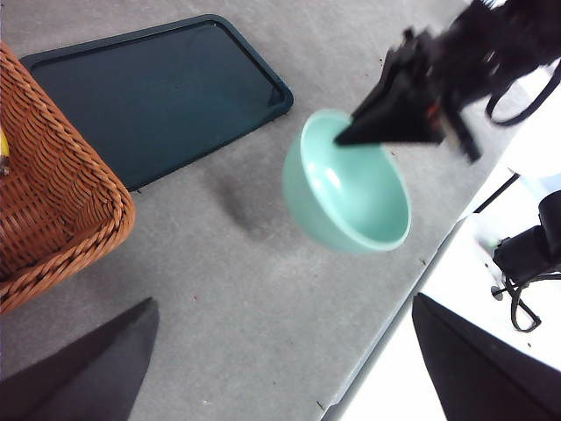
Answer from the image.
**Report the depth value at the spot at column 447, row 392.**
10.1 cm.

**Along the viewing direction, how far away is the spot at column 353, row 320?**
39.8 cm.

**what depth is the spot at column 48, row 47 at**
39.0 cm.

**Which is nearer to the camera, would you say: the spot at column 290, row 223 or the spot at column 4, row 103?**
The spot at column 4, row 103.

